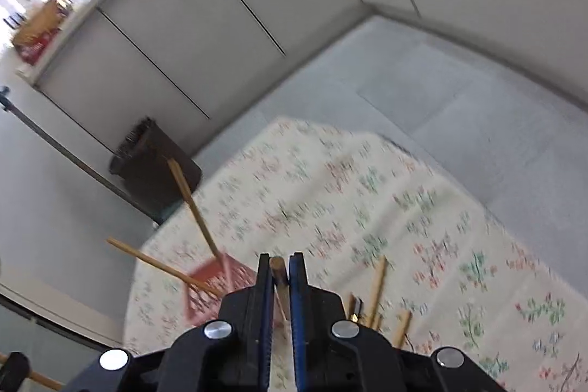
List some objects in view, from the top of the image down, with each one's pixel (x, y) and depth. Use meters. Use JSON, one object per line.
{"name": "black trash bin", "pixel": [141, 161], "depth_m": 1.074}
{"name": "pink plastic basket", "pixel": [201, 307], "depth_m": 0.384}

